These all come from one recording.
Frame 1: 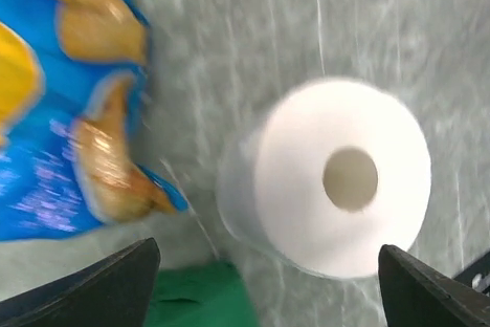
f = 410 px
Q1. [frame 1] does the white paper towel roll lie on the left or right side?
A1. right

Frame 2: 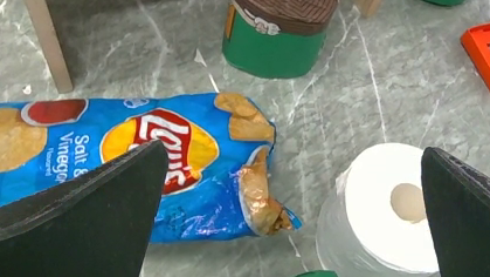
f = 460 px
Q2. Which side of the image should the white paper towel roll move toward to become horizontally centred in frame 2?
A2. left

